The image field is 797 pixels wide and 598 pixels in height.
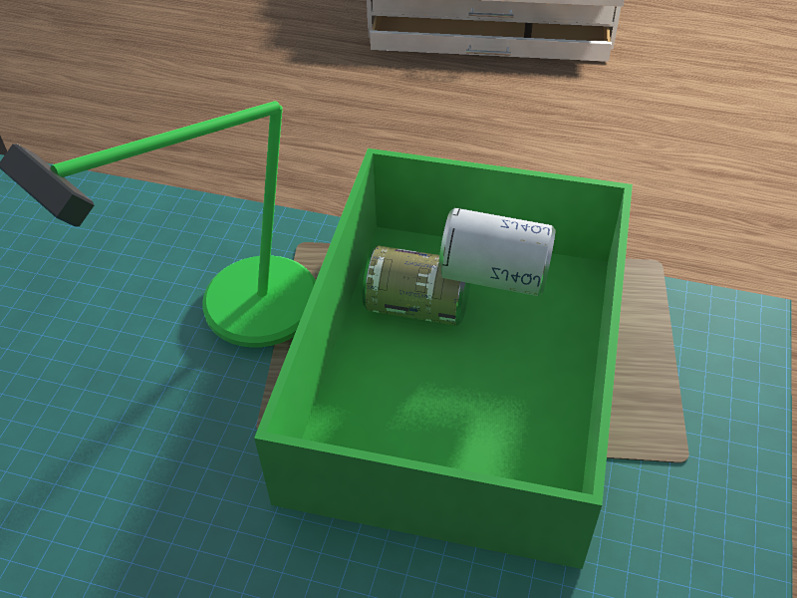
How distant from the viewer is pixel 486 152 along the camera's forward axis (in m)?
2.564

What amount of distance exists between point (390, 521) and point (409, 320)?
257 mm

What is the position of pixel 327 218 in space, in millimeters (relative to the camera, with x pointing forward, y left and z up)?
(1150, 90, 101)

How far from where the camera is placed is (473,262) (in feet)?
3.012

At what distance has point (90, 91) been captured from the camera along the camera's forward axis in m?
2.787

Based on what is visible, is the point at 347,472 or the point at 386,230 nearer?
the point at 347,472

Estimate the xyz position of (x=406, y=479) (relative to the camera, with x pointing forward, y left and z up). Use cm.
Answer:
(78.8, -0.7, -15.6)

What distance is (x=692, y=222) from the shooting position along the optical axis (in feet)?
7.765

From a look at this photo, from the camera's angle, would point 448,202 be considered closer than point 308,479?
No

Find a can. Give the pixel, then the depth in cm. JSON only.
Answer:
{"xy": [411, 287], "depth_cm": 98.0}

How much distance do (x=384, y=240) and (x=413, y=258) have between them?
130 millimetres

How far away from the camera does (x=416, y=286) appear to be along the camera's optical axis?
3.213 ft

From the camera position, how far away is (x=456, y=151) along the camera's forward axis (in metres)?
2.569

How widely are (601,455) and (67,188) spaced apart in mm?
489

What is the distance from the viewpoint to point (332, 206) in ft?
7.972

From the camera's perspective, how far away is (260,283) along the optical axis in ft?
3.370

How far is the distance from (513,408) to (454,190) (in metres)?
0.267

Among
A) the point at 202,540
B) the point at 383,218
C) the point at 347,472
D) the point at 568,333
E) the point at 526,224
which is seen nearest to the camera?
the point at 347,472
